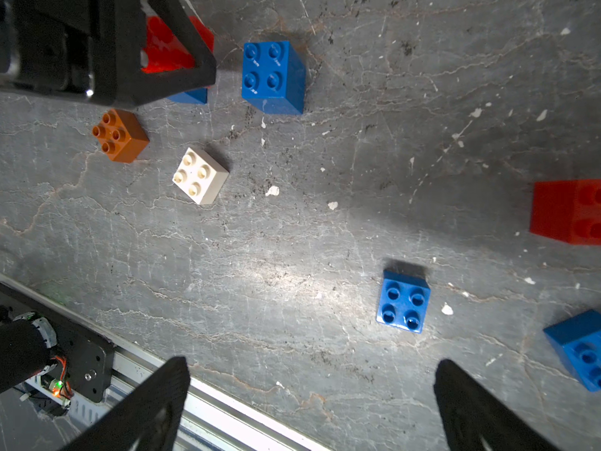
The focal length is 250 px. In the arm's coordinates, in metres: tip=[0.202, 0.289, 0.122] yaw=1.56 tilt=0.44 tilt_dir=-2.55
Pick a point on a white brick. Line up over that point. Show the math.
White brick: pixel (200, 176)
Spot straight below the gripper: (352, 279)
Error right in the image ≈ -0.121 m
Error up in the image ≈ 0.075 m
Image right, in the arm's axes = (cos(yaw), sin(yaw)) = (cos(1.56), sin(1.56)) = (0.011, 1.000)
Image up, in the arm's axes = (-sin(yaw), cos(yaw)) = (-1.000, 0.011)
Move = error right × image right + error up × image up = -0.121 × (0.011, 1.000) + 0.075 × (-1.000, 0.011) = (-0.076, -0.120) m
Target = tip + move = (0.202, 0.289) + (-0.076, -0.120) = (0.126, 0.169) m
Distance to move = √((-0.076)² + (-0.120)²) = 0.142 m
Lined up to begin with (within 0.02 m)? 0.142 ≥ 0.02, so no
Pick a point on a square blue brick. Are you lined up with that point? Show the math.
Square blue brick: pixel (403, 300)
Spot straight below the gripper: (352, 279)
Error right in the image ≈ 0.038 m
Error up in the image ≈ -0.005 m
Image right, in the arm's axes = (cos(yaw), sin(yaw)) = (cos(1.56), sin(1.56)) = (0.011, 1.000)
Image up, in the arm's axes = (-sin(yaw), cos(yaw)) = (-1.000, 0.011)
Move = error right × image right + error up × image up = 0.038 × (0.011, 1.000) + (-0.005) × (-1.000, 0.011) = (0.005, 0.038) m
Target = tip + move = (0.202, 0.289) + (0.005, 0.038) = (0.207, 0.327) m
Distance to move = √(0.005² + 0.038²) = 0.038 m
Lined up (within 0.02 m)? 0.038 ≥ 0.02, so no
